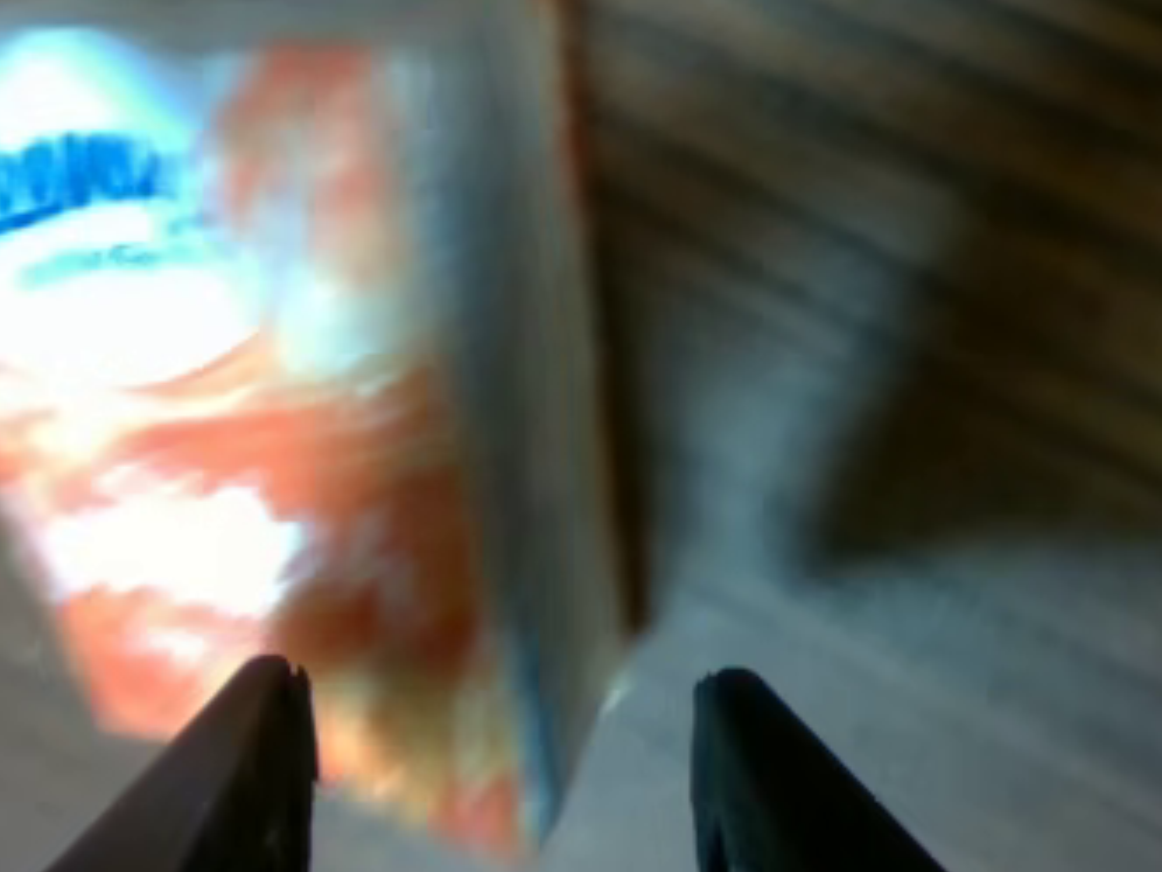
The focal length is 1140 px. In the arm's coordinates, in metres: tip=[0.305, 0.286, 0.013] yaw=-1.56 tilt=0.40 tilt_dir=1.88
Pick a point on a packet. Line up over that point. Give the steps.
Packet: pixel (208, 166)
Spot straight below the gripper: (535, 706)
Error right in the image ≈ -0.023 m
Error up in the image ≈ 0.047 m
Image right, in the arm's axes = (cos(yaw), sin(yaw)) = (cos(-1.56), sin(-1.56)) = (0.011, -1.000)
Image up, in the arm's axes = (-sin(yaw), cos(yaw)) = (1.000, 0.011)
Move = error right × image right + error up × image up = -0.023 × (0.011, -1.000) + 0.047 × (1.000, 0.011) = (0.047, 0.024) m
New position = tip + move = (0.305, 0.286) + (0.047, 0.024) = (0.352, 0.310) m
Distance to move = √(0.047² + 0.024²) = 0.053 m
Lined up before moving (within 0.02 m)? 0.053 ≥ 0.02, so no
